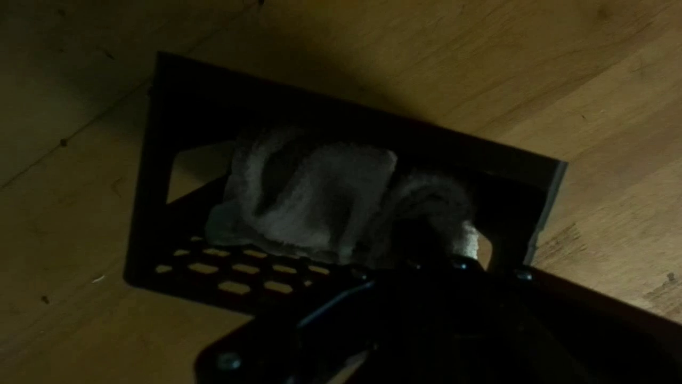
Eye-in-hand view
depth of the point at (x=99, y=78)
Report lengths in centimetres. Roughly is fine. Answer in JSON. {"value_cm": 25}
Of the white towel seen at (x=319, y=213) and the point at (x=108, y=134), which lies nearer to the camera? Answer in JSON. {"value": "white towel seen at (x=319, y=213)"}
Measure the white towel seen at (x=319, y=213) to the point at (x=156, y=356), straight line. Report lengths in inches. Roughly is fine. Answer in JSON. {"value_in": 8}
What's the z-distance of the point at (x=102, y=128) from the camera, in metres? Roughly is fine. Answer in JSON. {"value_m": 0.25}
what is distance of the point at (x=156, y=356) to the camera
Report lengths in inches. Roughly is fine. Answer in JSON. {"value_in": 11}
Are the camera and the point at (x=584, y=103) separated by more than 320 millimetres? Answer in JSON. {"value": false}
